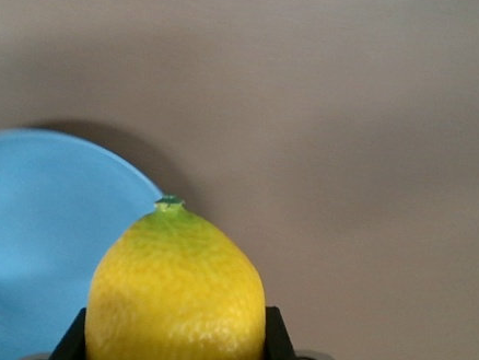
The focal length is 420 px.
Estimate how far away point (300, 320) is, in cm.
35.0
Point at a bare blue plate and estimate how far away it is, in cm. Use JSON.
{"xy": [9, 233], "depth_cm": 30.3}
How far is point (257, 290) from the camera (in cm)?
13.7
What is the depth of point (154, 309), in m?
0.12
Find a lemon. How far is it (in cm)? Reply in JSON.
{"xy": [175, 326], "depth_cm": 11.6}
